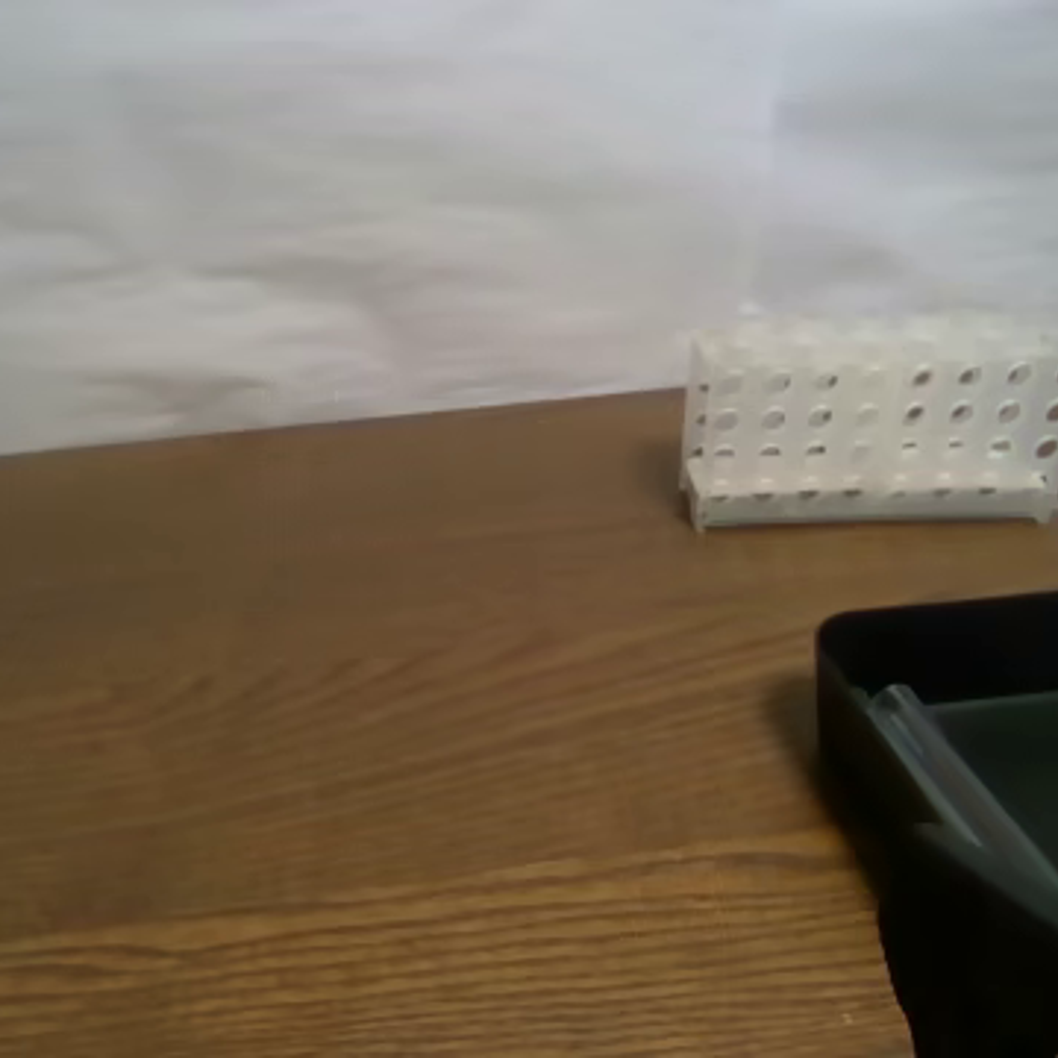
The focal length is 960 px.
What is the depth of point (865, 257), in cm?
62.1
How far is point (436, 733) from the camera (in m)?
0.369
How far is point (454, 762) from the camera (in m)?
0.355
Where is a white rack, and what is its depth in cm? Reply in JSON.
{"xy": [865, 421], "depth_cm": 46.5}
